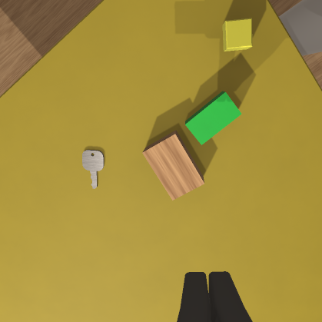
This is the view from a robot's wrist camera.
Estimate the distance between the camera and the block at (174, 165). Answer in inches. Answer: About 12.1 inches
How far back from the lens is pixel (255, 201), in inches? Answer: About 13.2 inches
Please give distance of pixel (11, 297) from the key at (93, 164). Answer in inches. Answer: About 9.7 inches
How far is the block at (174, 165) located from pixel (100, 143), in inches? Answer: About 3.7 inches
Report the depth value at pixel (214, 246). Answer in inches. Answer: About 14.1 inches
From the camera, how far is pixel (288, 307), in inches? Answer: About 14.8 inches
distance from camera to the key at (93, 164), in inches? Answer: About 13.3 inches
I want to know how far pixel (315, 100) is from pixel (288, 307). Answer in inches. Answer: About 11.4 inches
